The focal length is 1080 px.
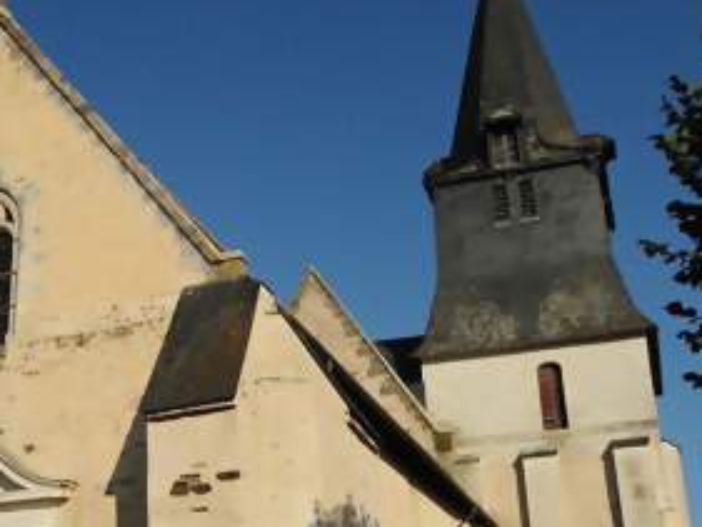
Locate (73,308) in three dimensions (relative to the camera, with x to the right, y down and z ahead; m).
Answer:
(-3.03, 0.49, 11.59)

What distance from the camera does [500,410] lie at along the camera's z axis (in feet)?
72.5

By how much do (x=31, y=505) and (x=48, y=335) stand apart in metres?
1.91

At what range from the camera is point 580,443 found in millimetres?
21450

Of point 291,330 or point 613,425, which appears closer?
point 291,330

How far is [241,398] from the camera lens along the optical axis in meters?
9.89

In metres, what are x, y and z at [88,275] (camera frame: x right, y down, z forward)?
(-2.89, 0.14, 11.69)

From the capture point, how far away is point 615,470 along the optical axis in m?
20.7

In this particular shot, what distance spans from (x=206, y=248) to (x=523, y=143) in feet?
46.5

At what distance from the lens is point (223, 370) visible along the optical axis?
9.96 meters

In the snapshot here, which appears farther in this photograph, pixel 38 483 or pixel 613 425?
pixel 613 425

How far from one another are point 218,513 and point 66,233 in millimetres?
4191

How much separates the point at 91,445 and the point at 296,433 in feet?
7.47

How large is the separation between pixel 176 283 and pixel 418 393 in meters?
13.5

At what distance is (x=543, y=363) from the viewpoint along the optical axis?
72.8 feet

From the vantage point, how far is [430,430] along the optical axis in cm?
2122

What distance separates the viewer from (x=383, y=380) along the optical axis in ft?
67.8

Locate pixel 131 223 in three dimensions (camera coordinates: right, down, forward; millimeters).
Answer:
(-2417, -437, 11759)

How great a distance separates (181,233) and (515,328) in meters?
12.5

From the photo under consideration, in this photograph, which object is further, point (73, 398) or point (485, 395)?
point (485, 395)

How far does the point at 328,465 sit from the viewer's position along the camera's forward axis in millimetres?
10619
